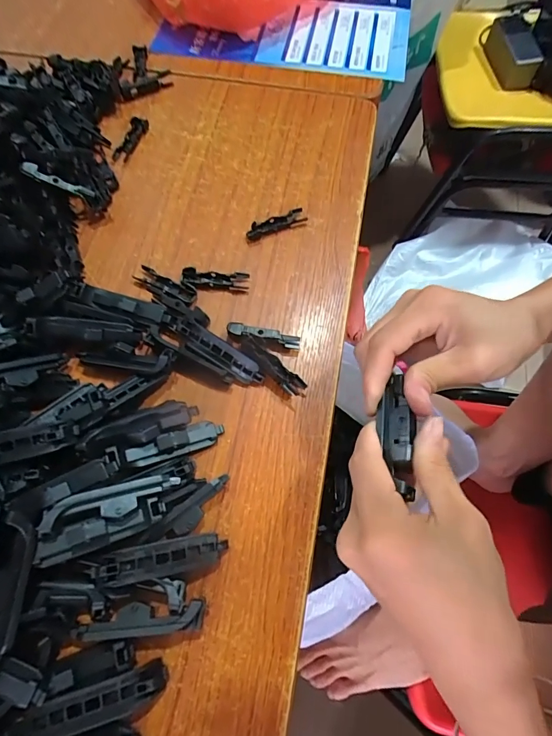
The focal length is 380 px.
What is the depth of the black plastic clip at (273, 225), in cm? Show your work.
Endpoints: (245, 238), (306, 215)
True size ≈ 5.6 cm
Apparent size = sqrt((306 - 245)^2 + (238 - 215)^2) = 65 px
Distance = focal length * true size / apparent size = 380 * 5.6 / 65 = 32.7 cm
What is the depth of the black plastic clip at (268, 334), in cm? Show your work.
Endpoints: (226, 326), (300, 344)
True size ≈ 5.8 cm
Apparent size = sqrt((300 - 226)^2 + (344 - 326)^2) = 76 px
Distance = focal length * true size / apparent size = 380 * 5.8 / 76 = 29.0 cm
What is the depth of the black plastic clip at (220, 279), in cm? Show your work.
Endpoints: (181, 276), (247, 283)
True size ≈ 5.5 cm
Apparent size = sqrt((247 - 181)^2 + (283 - 276)^2) = 66 px
Distance = focal length * true size / apparent size = 380 * 5.5 / 66 = 31.7 cm
